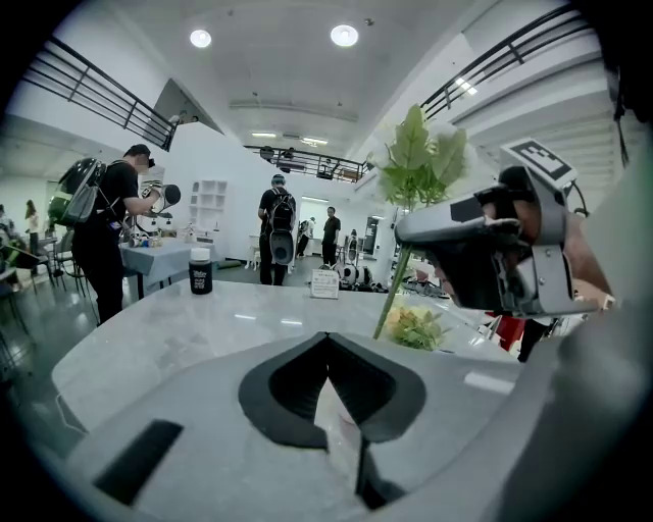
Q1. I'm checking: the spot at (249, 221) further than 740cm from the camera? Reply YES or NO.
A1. NO

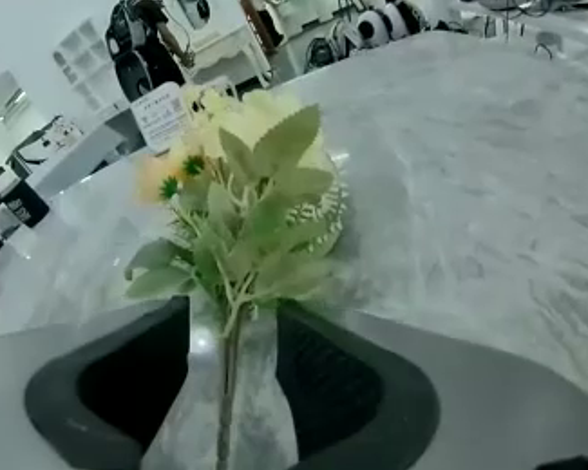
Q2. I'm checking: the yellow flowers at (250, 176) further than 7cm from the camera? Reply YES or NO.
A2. YES

